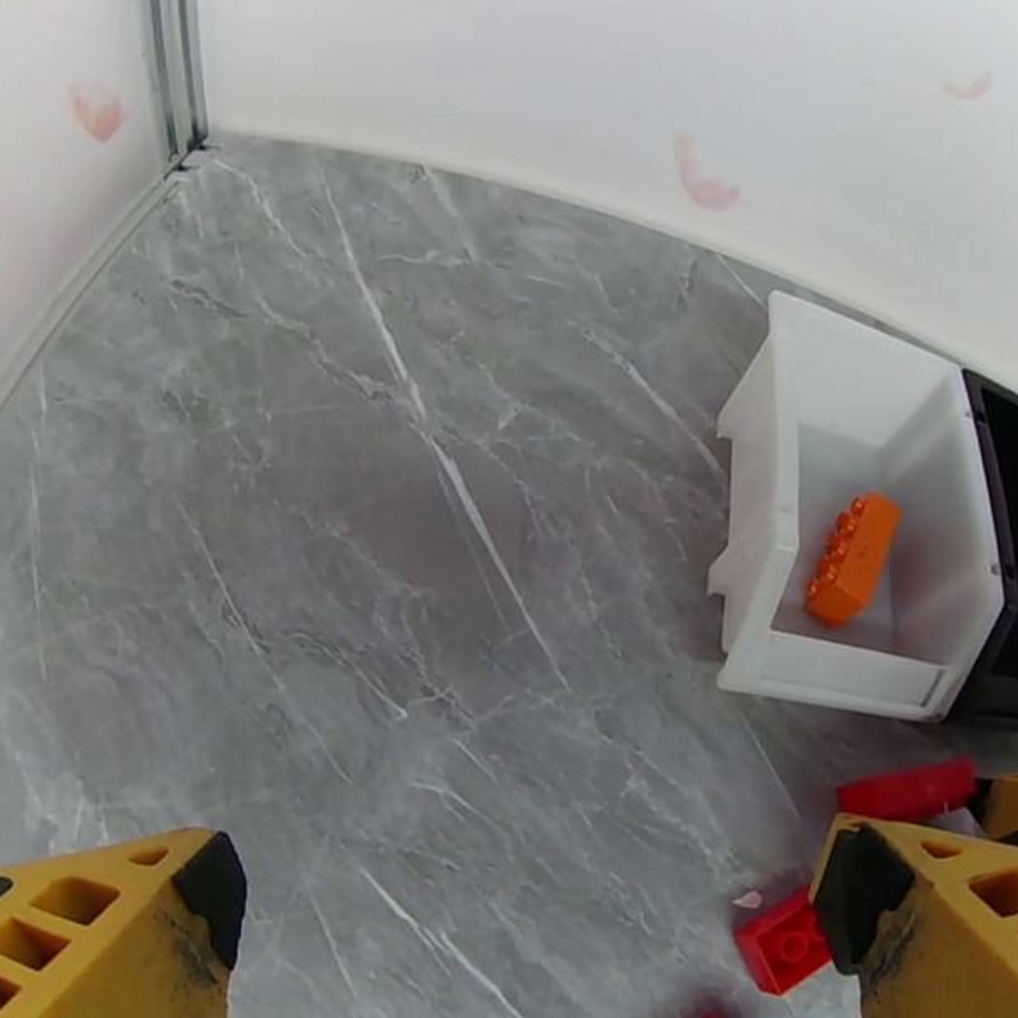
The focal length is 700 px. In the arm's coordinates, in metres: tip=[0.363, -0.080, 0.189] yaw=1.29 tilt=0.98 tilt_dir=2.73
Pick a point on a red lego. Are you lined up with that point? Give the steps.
Red lego: pixel (784, 945)
Where the gripper would land if lowered straight down: (460, 870)
Error right in the picture ≈ 0.130 m
Error up in the picture ≈ -0.039 m
Picture right, in the arm's axes = (cos(yaw), sin(yaw)) = (cos(1.29), sin(1.29)) = (0.277, 0.961)
Picture up, in the arm's axes = (-sin(yaw), cos(yaw)) = (-0.961, 0.277)
Move = error right · picture right + error up · picture up = 0.130 · (0.277, 0.961) + (-0.039) · (-0.961, 0.277) = (0.073, 0.114) m
Target = tip + move = (0.363, -0.080) + (0.073, 0.114) = (0.436, 0.034) m
Length of the move = √(0.073² + 0.114²) = 0.135 m
Lined up (within 0.02 m)? 0.135 ≥ 0.02, so no
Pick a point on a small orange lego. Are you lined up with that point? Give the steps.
Small orange lego: pixel (839, 591)
Where the gripper would land if lowered straight down: (460, 870)
Error right in the picture ≈ 0.165 m
Error up in the picture ≈ 0.117 m
Picture right, in the arm's axes = (cos(yaw), sin(yaw)) = (cos(1.29), sin(1.29)) = (0.277, 0.961)
Picture up, in the arm's axes = (-sin(yaw), cos(yaw)) = (-0.961, 0.277)
Move = error right · picture right + error up · picture up = 0.165 · (0.277, 0.961) + 0.117 · (-0.961, 0.277) = (-0.067, 0.191) m
Target = tip + move = (0.363, -0.080) + (-0.067, 0.191) = (0.296, 0.111) m
Length of the move = √((-0.067)² + 0.191²) = 0.202 m
Lined up (within 0.02 m)? 0.202 ≥ 0.02, so no
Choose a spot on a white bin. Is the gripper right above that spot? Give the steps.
White bin: pixel (839, 411)
Where the gripper would land if lowered straight down: (460, 870)
Error right in the picture ≈ 0.196 m
Error up in the picture ≈ 0.230 m
Picture right, in the arm's axes = (cos(yaw), sin(yaw)) = (cos(1.29), sin(1.29)) = (0.277, 0.961)
Picture up, in the arm's axes = (-sin(yaw), cos(yaw)) = (-0.961, 0.277)
Move = error right · picture right + error up · picture up = 0.196 · (0.277, 0.961) + 0.230 · (-0.961, 0.277) = (-0.167, 0.252) m
Target = tip + move = (0.363, -0.080) + (-0.167, 0.252) = (0.196, 0.172) m
Length of the move = √((-0.167)² + 0.252²) = 0.302 m
Lined up (within 0.02 m)? 0.302 ≥ 0.02, so no
